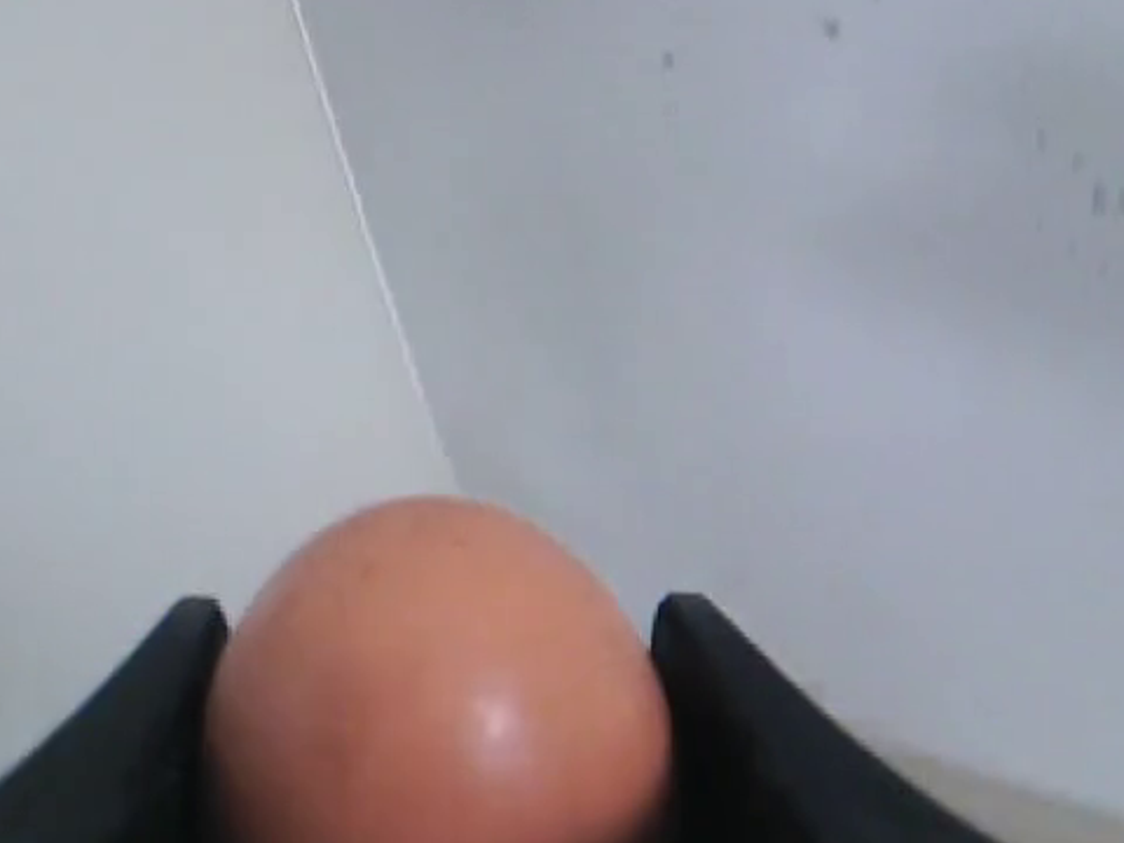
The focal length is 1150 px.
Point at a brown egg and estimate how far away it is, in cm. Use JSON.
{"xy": [436, 722], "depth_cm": 8.7}
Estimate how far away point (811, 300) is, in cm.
56.1
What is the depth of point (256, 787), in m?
0.091
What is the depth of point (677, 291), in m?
0.631
